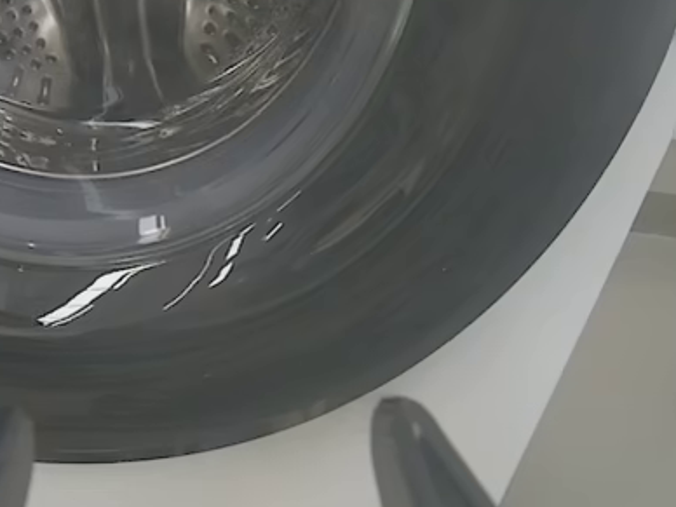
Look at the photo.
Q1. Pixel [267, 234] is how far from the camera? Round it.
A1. 40 cm

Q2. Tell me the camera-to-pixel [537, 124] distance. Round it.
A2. 36 cm

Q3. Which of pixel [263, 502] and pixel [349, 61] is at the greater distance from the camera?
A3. pixel [263, 502]

